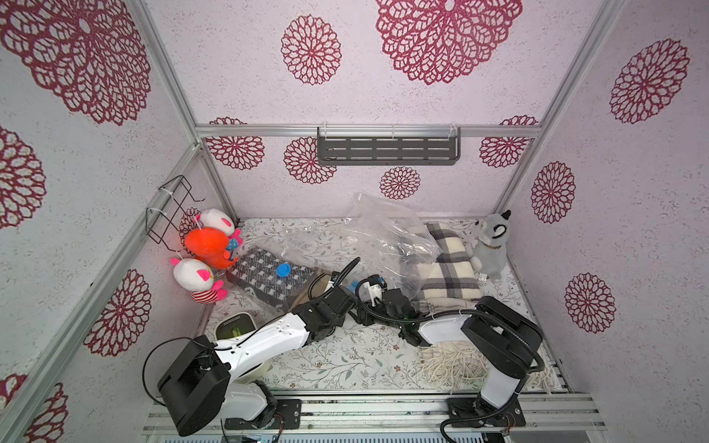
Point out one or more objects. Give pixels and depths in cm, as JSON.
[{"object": "grey plush husky toy", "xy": [483, 254], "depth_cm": 98.7}]
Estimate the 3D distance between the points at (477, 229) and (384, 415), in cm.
67.9
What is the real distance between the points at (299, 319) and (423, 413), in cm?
48.4
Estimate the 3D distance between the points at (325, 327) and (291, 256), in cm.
55.2
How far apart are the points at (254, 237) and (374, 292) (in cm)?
62.0
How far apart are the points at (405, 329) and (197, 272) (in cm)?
60.8
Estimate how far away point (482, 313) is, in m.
0.55
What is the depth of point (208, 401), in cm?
41.4
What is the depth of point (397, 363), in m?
0.84
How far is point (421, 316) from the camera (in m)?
0.73
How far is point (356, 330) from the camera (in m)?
0.91
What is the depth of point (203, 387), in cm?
41.2
